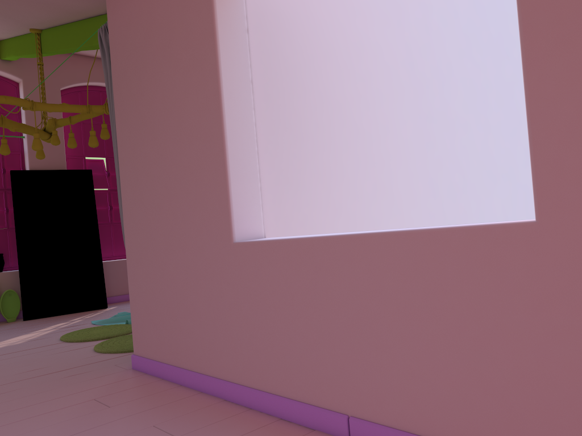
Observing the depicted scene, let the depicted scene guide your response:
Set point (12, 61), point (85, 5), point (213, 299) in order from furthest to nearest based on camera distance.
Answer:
point (12, 61) > point (85, 5) > point (213, 299)

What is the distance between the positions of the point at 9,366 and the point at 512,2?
6455 mm

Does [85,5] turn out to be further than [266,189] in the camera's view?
Yes

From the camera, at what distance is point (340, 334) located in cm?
229

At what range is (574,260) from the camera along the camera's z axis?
1555 millimetres

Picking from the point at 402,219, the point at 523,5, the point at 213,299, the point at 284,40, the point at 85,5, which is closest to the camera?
the point at 523,5

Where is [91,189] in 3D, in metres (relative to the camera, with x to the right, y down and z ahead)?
(-3.16, -0.54, 8.00)

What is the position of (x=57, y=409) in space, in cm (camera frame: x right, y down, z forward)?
(-142, 113, 306)

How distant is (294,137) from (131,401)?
6.43 feet

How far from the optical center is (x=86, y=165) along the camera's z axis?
27.9ft

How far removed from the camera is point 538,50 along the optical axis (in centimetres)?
160

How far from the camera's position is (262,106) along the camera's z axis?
3172mm

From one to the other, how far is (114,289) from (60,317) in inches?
52.3

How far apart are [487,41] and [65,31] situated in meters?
4.54

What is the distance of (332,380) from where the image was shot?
2.34 m

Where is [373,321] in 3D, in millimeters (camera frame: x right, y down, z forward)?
(350, 417, 2147)

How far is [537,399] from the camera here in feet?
5.44

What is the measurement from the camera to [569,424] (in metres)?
1.59

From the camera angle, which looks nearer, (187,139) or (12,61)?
(187,139)

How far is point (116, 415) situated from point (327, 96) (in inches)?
97.3

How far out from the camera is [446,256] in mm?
1876

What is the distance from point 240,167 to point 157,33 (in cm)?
119

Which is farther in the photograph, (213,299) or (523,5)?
(213,299)
